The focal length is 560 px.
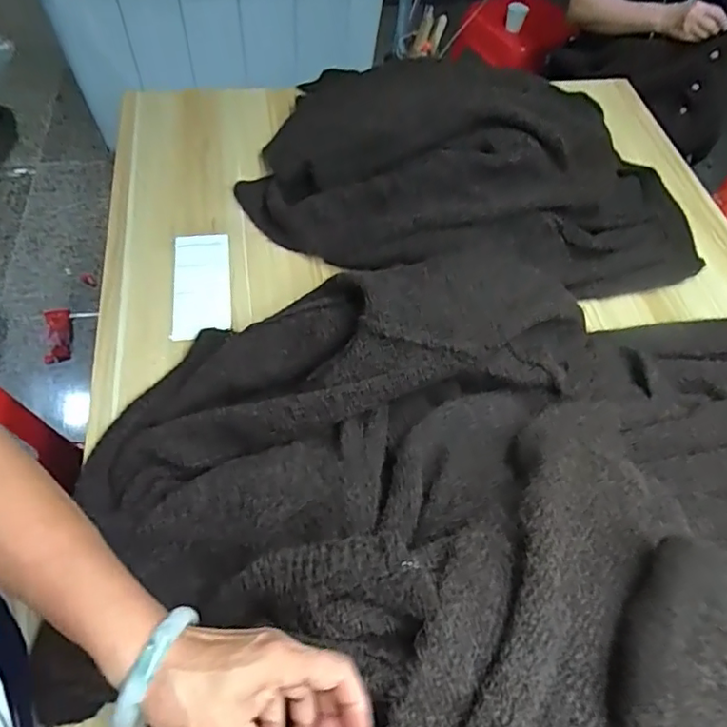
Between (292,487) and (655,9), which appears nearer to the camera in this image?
(292,487)

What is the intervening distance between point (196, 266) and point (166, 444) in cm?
29.0

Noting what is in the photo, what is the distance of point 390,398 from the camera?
580mm

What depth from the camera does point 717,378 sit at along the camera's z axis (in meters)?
0.728

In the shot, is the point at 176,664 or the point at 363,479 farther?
the point at 363,479

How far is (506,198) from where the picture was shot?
78.6cm

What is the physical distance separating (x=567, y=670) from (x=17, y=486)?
0.353 metres

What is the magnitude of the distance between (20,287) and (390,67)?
3.891 feet

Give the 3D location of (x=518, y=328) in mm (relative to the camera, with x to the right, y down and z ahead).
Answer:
(168, -38, 608)

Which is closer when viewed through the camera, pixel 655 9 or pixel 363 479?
pixel 363 479

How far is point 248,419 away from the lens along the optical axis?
1.919ft

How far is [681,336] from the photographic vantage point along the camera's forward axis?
2.522 feet

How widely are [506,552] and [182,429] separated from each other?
36.2 cm

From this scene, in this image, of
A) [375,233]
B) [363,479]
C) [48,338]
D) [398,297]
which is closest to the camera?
[363,479]

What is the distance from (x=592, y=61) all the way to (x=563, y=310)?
878 mm

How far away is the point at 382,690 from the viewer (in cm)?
34.1

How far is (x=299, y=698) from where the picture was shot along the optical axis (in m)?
0.362

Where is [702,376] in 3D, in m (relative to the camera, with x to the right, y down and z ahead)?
(0.439, 0.017, 0.726)

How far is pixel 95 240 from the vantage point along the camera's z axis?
169.8 cm

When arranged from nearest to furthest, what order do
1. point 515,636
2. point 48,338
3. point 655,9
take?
point 515,636 → point 655,9 → point 48,338

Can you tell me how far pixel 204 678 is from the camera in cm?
30.2

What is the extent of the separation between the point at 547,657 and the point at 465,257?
43.0 cm

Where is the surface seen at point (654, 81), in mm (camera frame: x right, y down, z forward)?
(609, -591, 1177)
